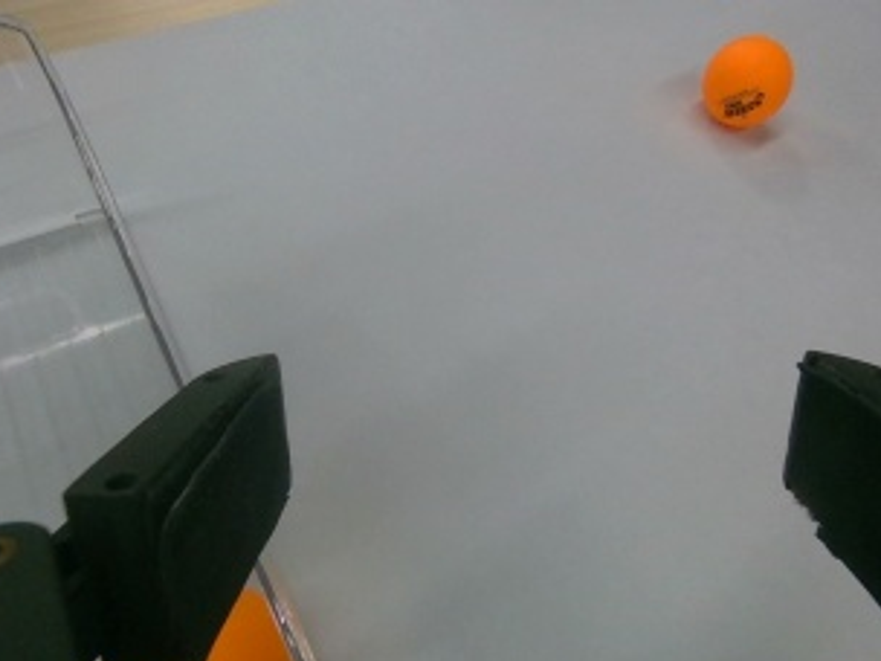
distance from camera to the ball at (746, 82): 282 mm
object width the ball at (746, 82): 39 mm
